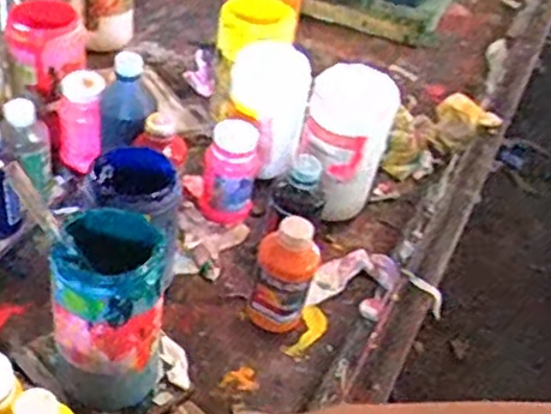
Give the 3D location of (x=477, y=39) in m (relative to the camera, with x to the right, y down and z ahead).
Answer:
(0.367, -0.306, 1.484)

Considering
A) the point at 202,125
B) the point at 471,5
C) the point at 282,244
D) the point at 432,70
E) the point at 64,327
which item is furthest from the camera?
the point at 471,5

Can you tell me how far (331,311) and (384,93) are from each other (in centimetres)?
27.1

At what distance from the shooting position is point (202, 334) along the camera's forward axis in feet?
2.552

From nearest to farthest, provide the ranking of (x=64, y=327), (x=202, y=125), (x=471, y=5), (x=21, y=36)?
(x=64, y=327) → (x=21, y=36) → (x=202, y=125) → (x=471, y=5)

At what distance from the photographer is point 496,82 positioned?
1.351m

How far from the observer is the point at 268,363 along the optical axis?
30.28 inches

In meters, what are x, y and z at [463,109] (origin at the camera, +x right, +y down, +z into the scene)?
(0.264, -0.135, 1.128)

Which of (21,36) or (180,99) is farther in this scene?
(180,99)

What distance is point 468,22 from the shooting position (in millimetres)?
1513

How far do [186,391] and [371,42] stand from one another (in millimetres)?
852

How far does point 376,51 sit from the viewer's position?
137.3 cm

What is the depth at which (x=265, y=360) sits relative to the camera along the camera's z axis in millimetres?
770

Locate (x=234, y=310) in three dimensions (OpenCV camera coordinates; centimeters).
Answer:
(-4.5, 11.4, 82.6)

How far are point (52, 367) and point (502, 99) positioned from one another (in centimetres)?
95.3

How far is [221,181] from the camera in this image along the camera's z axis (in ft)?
2.876

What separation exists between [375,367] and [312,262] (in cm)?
13.6

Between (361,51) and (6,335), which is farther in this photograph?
(361,51)

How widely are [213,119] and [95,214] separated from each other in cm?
45.2

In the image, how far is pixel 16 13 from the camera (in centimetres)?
91.3

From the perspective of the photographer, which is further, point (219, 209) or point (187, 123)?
point (187, 123)

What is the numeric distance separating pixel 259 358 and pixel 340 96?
1.089 feet

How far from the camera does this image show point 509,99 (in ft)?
4.499
